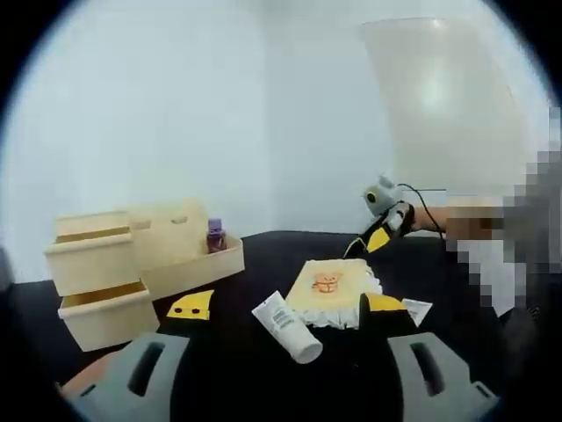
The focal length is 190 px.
1. I want the one farther from the camera, the yellow cloth near (x=332, y=290) or the point at (x=198, y=79). Reply in plain English.
It would be the point at (x=198, y=79).
2. What's the depth to the black counter near (x=263, y=351)? Reply in plain English.
I'd estimate 14.2 cm.
3. What's the distance from my viewpoint to the point at (x=277, y=330)? Reply in plain English.
Roughly 15.4 cm from the viewpoint.
4. Depth to the point at (x=220, y=195), please. Reply in plain English.
Depth: 59.5 cm.
5. At what distance from the camera does the point at (x=140, y=291) appear? Reply in plain English.
14.1 cm or so.
6. Measure how far the point at (x=198, y=79) and the black counter near (x=263, y=351) are from each other. Reply in plain English.
Estimated: 73.6 cm.
7. Hey, which is nearer the camera, the point at (x=356, y=292) or the point at (x=385, y=129)? Reply in plain English.
Going with the point at (x=356, y=292).
